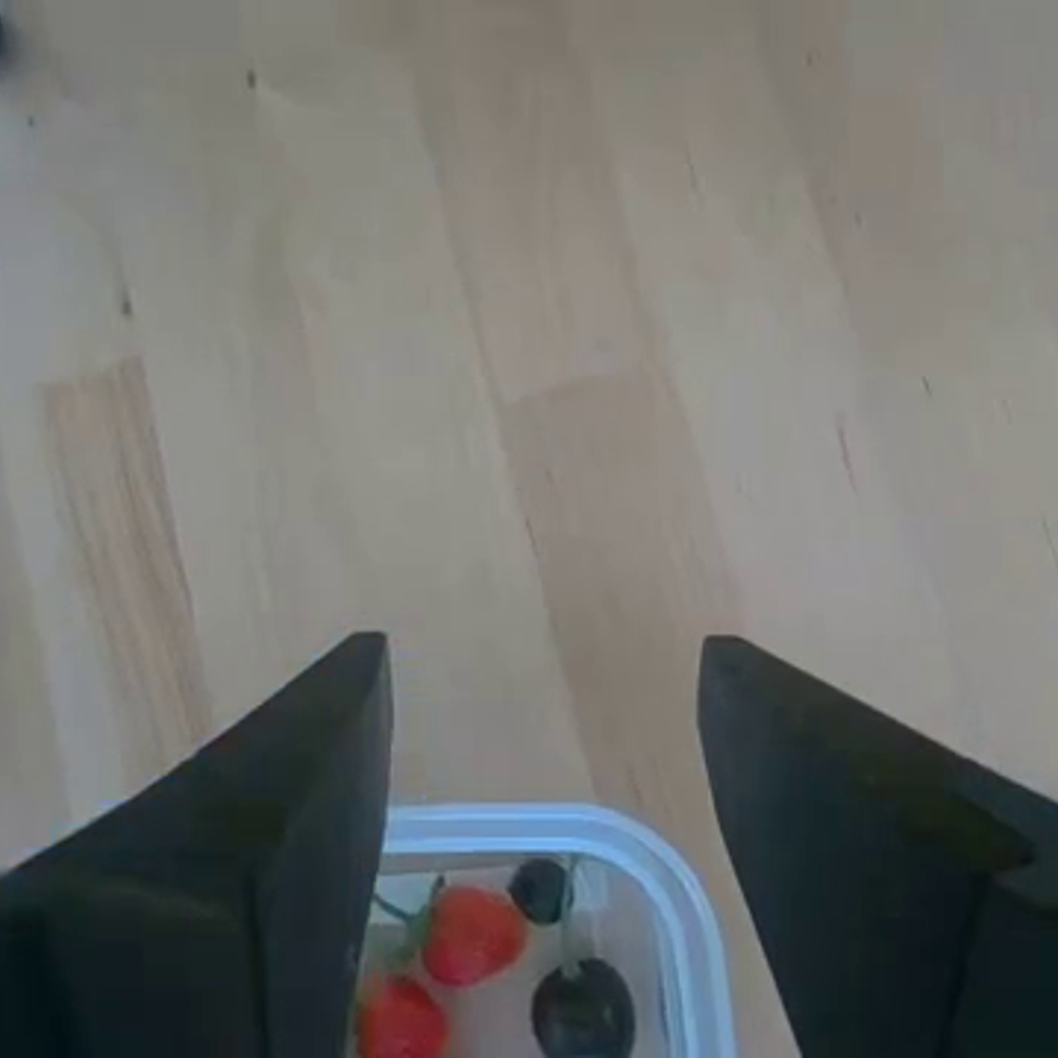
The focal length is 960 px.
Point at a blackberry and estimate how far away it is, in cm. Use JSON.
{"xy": [577, 1006], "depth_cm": 21.6}
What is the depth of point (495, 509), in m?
0.25
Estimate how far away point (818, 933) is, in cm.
7.8
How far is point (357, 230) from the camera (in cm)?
26.5
